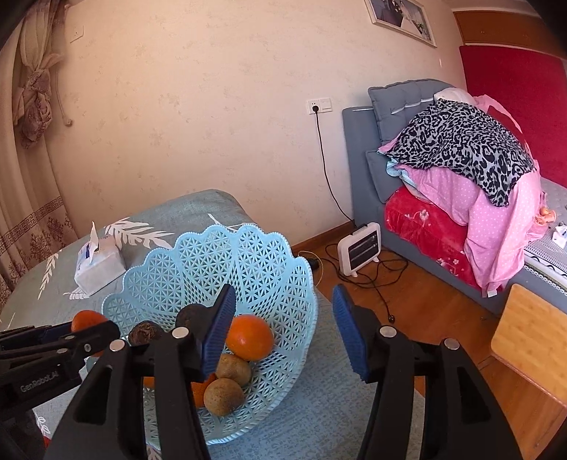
Prompt: Would you say the spot at pixel (409, 269) sits under 200 cm away from the camera?
Response: Yes

Prompt: Need the camera-distance difference: the spot at pixel (401, 186) minus the spot at pixel (447, 254). (in cm) Answer in a sentence.
Response: The depth of the spot at pixel (401, 186) exceeds that of the spot at pixel (447, 254) by 29.1 cm.

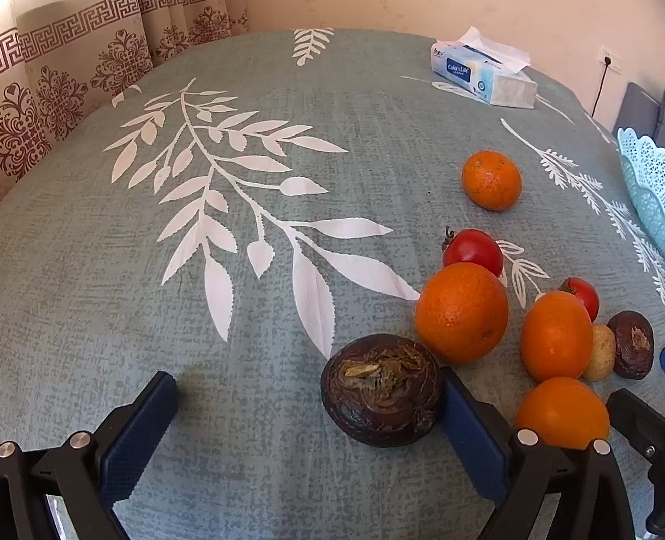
Prompt: Would you say the spot at pixel (372, 328) sits under 8.9 cm away from the camera?
Response: No

Prompt: Need the camera-distance difference: the spot at pixel (532, 356) minus the spot at pixel (447, 512). (in cm) Answer in a sentence.
Response: The depth of the spot at pixel (532, 356) exceeds that of the spot at pixel (447, 512) by 2.8 cm.

